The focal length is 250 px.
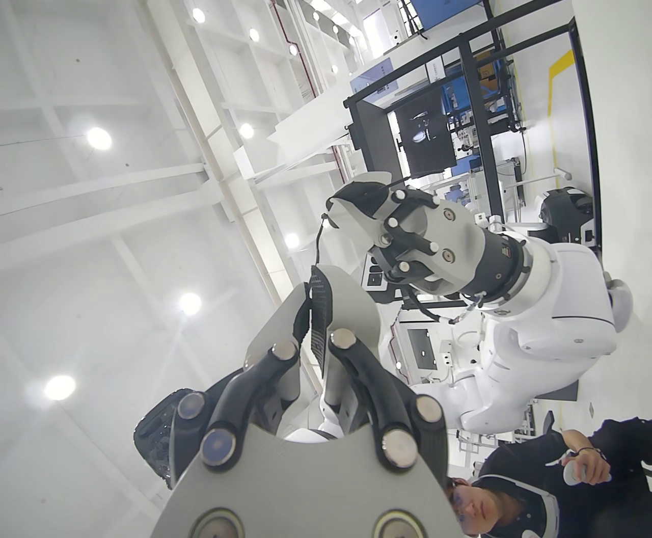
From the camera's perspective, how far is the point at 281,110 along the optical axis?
3774 millimetres

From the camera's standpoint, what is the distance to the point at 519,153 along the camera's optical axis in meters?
2.916

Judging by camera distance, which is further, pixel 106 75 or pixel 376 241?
pixel 106 75

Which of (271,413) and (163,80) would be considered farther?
(163,80)

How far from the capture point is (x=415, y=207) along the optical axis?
16.3cm

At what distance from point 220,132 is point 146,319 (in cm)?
227.3

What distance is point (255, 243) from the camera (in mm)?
3273

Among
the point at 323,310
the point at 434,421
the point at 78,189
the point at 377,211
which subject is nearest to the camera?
the point at 434,421

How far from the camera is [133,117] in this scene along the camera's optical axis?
2618 millimetres

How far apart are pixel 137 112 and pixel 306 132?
192.0 centimetres

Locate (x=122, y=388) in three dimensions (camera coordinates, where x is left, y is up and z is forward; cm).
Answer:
(188.2, -118.7, 231.1)

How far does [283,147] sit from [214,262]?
172.3 cm

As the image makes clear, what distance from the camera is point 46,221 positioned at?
208.6 centimetres

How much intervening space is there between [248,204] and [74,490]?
324.7 cm

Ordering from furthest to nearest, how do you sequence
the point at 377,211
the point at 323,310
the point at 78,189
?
the point at 78,189 > the point at 377,211 > the point at 323,310

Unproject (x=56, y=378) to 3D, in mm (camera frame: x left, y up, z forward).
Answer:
(2261, -971, 1998)

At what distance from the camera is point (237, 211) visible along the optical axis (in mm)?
3190

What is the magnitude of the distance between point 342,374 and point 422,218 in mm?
124

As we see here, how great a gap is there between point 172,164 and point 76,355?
2.204 metres

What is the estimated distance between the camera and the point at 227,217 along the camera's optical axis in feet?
10.554

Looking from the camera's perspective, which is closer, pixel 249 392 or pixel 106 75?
pixel 249 392

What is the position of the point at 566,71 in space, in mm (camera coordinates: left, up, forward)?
(-1738, 1359, 1468)

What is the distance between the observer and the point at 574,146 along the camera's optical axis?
64.11 inches
